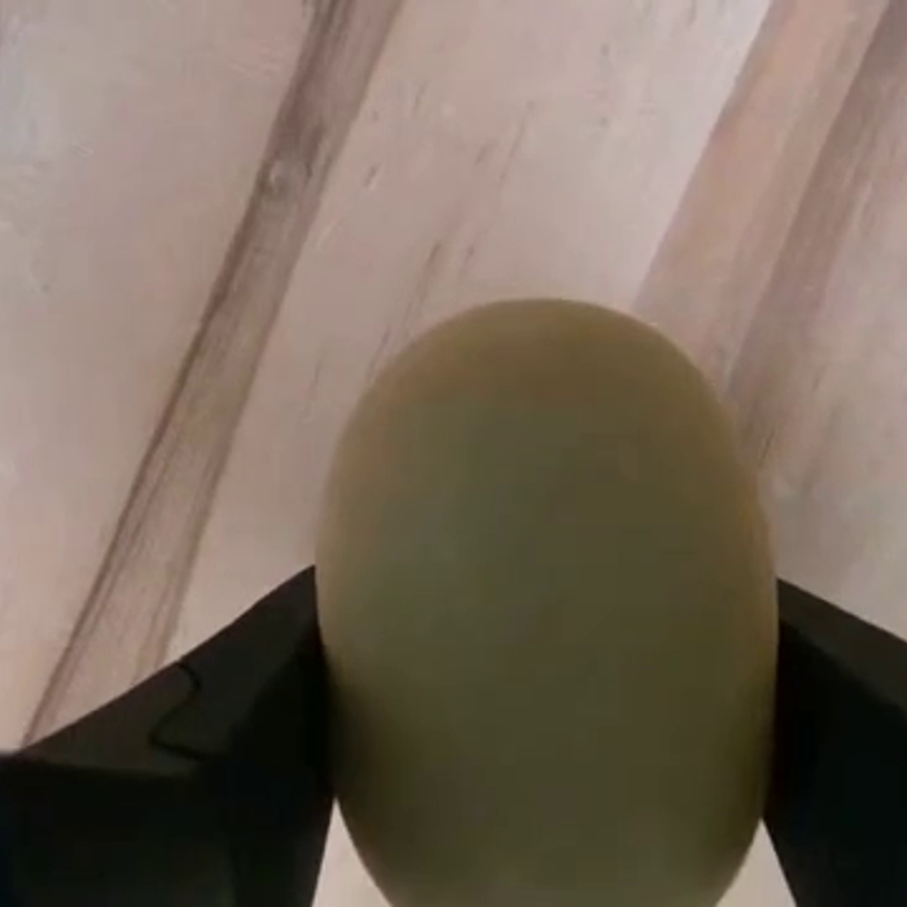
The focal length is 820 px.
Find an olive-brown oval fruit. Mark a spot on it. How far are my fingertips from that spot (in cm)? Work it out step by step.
Where the fingertips would meet: pixel (538, 603), depth ≈ 11.0 cm
Olive-brown oval fruit: pixel (547, 578), depth ≈ 7.4 cm
Forward = object depth − fingertip depth = 7.4 − 11.0 = -3.6 cm
Right of the fingertips ≈ -0.2 cm
Down from the fingertips ≈ -0.8 cm
Distance = √(forward² + right² + down²) = √((-3.6)² + (-0.2)² + (-0.8)²) = 3.7 cm
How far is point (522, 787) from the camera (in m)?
0.074
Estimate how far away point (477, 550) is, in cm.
7.4
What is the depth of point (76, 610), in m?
0.117
